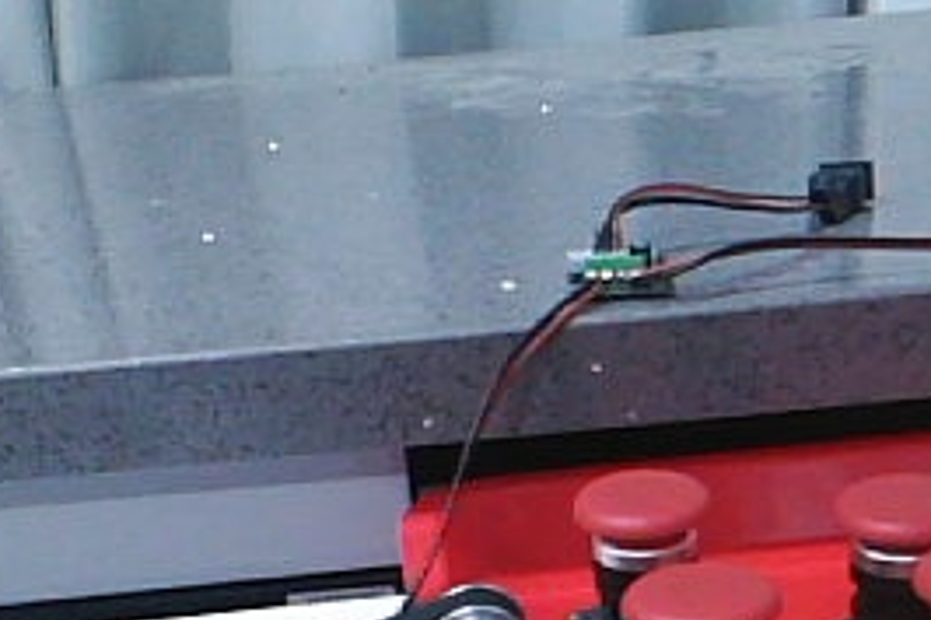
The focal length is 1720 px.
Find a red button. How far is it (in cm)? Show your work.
Pixel: (687, 604)
Edges: (624, 607), (778, 607)
Size in pixels = 778 - 624 = 154 px
Real size: about 3.6 cm
Distance from the camera = focal length * real size / size in pixels = 1720 * 3.6 / 154 = 40.2 cm
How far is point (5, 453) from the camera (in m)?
0.567
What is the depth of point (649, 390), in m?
0.573
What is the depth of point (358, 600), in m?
0.609
